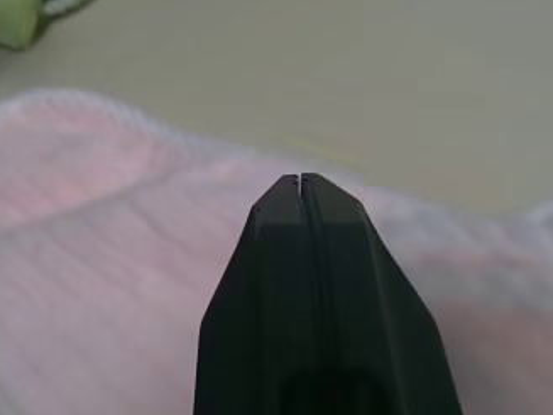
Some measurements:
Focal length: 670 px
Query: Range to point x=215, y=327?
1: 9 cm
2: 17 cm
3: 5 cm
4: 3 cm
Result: 1
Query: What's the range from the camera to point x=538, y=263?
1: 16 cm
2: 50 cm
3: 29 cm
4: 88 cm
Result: 1
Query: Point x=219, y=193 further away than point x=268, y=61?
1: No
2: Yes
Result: 1
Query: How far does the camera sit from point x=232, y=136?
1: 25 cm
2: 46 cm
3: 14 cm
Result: 1
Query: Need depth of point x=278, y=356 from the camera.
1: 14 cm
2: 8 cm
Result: 2
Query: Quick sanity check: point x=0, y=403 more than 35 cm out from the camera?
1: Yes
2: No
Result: 2
